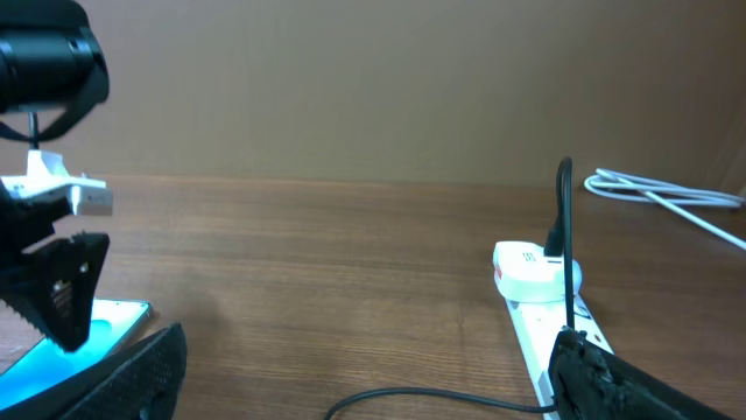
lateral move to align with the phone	252 mm left
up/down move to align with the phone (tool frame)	162 mm down
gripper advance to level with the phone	142 mm
